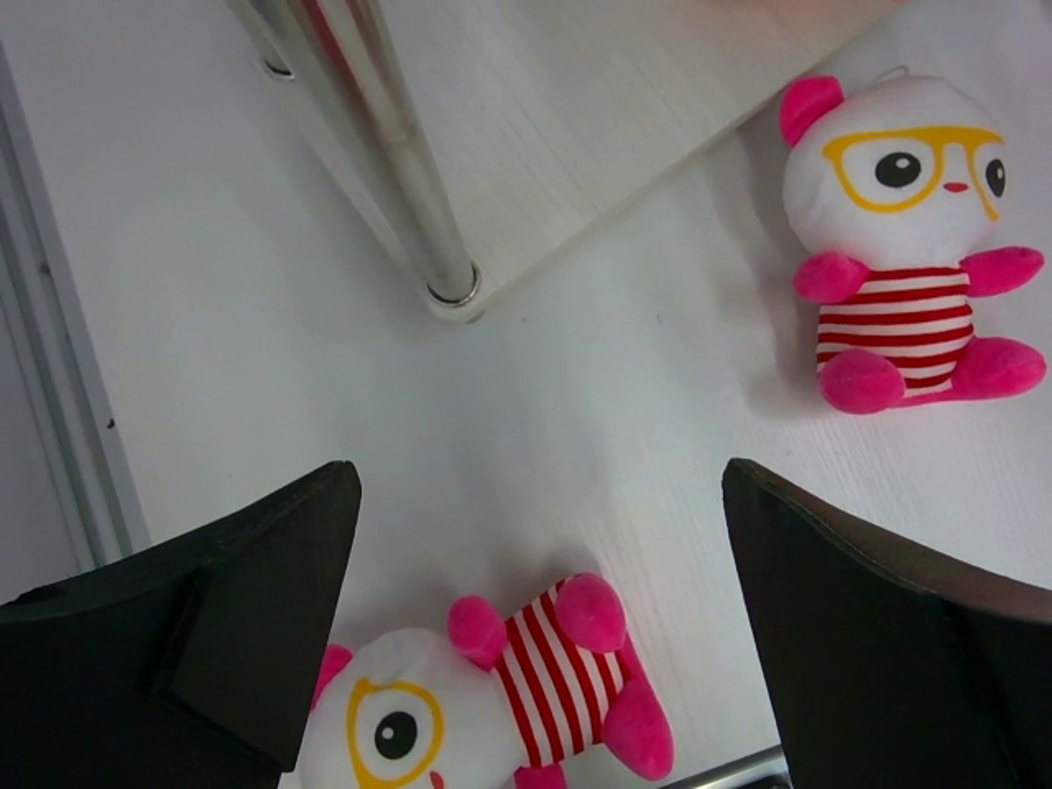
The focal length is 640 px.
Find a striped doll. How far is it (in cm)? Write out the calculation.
Location: (896, 179)
Endpoints: (894, 80), (934, 399)
Size in the image = √((934 − 894)² + (399 − 80)²) = 321 px
True size ≈ 17.8 cm
Depth = focal length × true size ÷ size in the image = 640 × 17.8 ÷ 321 = 35.5 cm
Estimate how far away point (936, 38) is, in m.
0.424
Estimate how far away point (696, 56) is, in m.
0.357
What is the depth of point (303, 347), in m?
0.409
